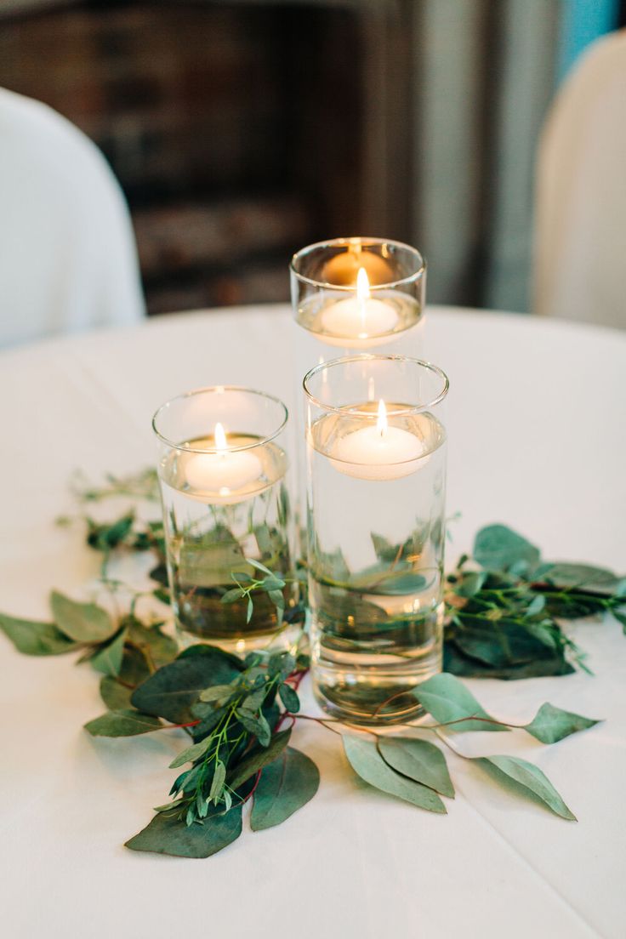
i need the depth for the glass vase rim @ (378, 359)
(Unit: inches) 44.6
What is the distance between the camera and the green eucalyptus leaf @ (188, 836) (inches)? 41.4
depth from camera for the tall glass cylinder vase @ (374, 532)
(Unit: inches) 43.0
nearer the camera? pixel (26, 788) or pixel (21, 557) pixel (26, 788)
